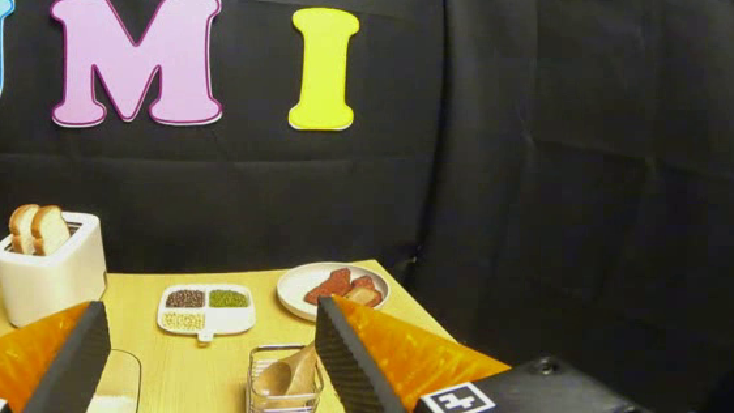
Is point (7,103) nearer the camera than point (482,45) is? Answer yes or no. -> yes
Is point (346,371) nearer the camera than point (43,401) is? Answer yes or no. -> no
Is point (118,126) nearer the camera than point (451,38) is? Answer yes or no. -> yes
Does point (63,32) sit beyond the 100 cm mark from the camera? Answer yes or no. -> no
How far is point (118,126) located from point (7,103)? -> 24.7 cm
